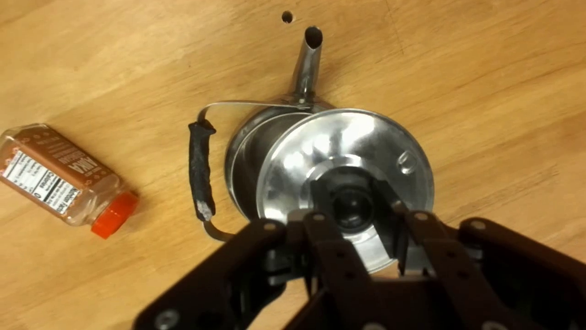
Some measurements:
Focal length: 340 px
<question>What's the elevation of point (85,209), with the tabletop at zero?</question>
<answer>4 cm</answer>
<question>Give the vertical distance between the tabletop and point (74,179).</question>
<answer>4 cm</answer>
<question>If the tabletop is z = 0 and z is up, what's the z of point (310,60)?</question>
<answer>6 cm</answer>
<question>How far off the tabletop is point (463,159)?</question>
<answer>0 cm</answer>
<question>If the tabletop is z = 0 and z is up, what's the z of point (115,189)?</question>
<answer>2 cm</answer>
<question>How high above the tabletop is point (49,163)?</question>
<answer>4 cm</answer>
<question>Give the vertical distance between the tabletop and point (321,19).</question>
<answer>0 cm</answer>
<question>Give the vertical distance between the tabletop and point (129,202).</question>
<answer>2 cm</answer>
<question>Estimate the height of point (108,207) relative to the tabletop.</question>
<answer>3 cm</answer>
